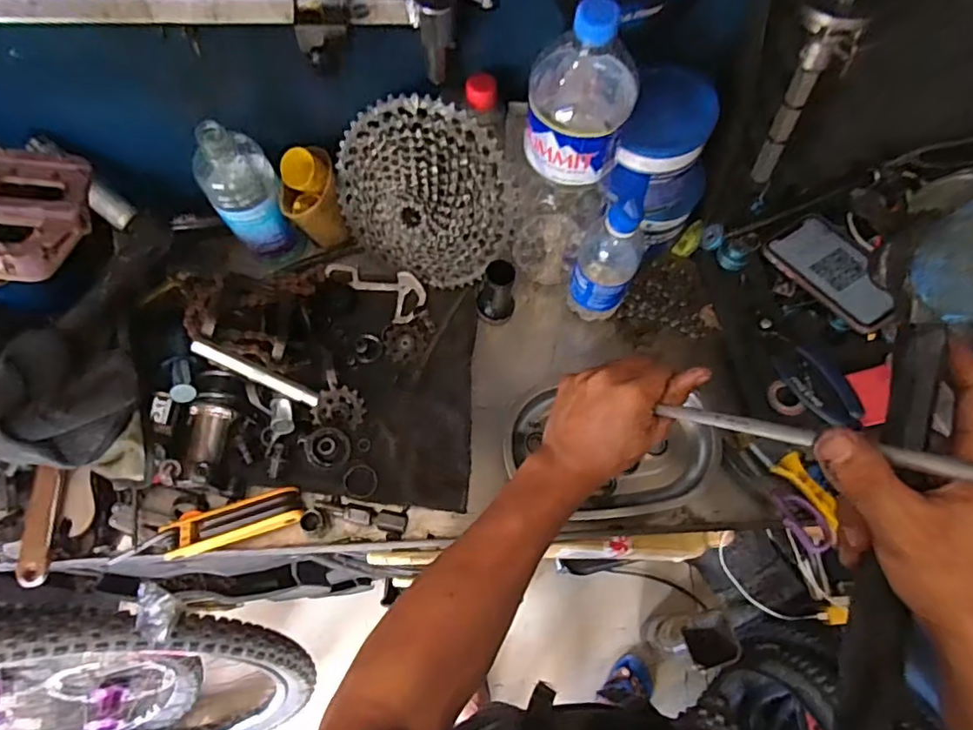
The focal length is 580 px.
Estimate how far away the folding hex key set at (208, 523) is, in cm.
56.9
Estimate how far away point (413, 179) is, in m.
0.577
